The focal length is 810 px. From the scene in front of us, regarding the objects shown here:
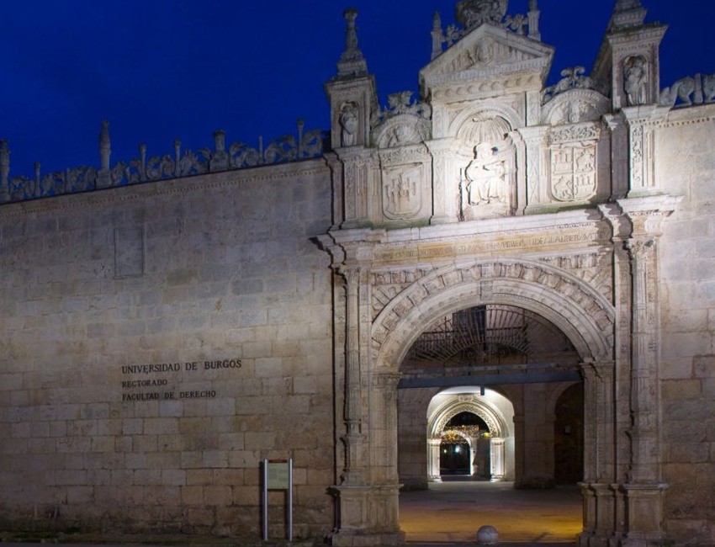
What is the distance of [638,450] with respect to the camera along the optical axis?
9172 millimetres

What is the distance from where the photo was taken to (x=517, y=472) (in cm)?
1873

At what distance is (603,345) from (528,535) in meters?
3.05

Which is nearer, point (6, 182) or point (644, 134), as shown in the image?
point (644, 134)

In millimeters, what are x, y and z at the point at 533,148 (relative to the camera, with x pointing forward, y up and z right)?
(10031, 1543, 2177)

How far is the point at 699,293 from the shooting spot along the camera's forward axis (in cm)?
929

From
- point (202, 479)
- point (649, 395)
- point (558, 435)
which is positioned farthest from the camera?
point (558, 435)

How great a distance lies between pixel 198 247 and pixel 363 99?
3131 millimetres

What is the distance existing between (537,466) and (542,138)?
10.6 metres

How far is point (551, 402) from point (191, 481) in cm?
1012

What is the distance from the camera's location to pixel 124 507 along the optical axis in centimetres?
1142

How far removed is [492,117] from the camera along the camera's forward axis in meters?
10.3

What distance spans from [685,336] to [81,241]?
335 inches

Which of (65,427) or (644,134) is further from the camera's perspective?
(65,427)

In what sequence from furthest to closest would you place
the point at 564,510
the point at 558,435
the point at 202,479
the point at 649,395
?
the point at 558,435, the point at 564,510, the point at 202,479, the point at 649,395

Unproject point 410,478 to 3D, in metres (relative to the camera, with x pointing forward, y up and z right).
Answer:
(18.52, -4.67, 1.22)

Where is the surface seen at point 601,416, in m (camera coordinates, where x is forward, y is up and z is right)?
(9.48, -1.68, 2.85)

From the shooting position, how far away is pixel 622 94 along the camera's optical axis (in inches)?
379

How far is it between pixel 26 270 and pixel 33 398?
1958 mm

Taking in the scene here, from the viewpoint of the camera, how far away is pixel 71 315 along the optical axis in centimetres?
1214

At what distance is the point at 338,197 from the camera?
1082 centimetres

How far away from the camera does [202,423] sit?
11.2 metres

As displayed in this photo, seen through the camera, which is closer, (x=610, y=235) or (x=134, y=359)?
(x=610, y=235)
